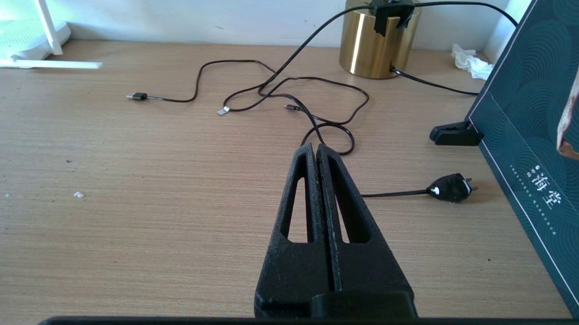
The depth at the dark green box is 319 millimeters.
From one end to the other, the black clip is roughly 74 millimeters.
To fit around the black clip, the fingers should spread 32 millimeters.
The photo places the black plug at a depth of 345 millimeters.
